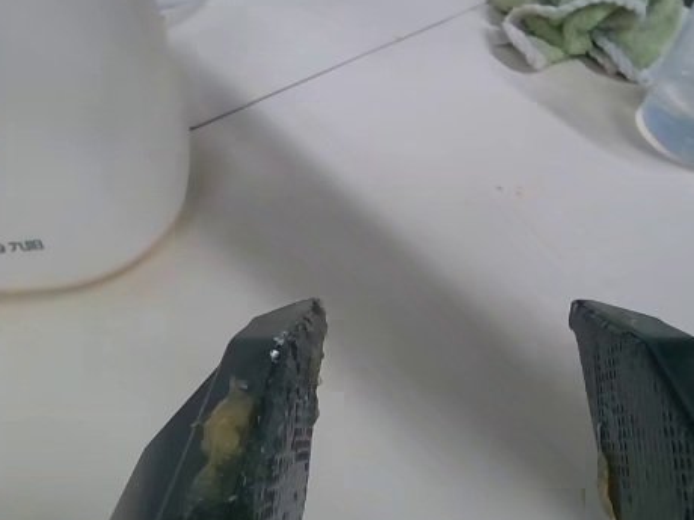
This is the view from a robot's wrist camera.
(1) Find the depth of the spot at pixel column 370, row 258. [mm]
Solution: 298mm.
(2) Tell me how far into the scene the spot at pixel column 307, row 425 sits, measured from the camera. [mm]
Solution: 83mm.
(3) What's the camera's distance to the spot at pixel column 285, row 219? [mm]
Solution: 311mm.
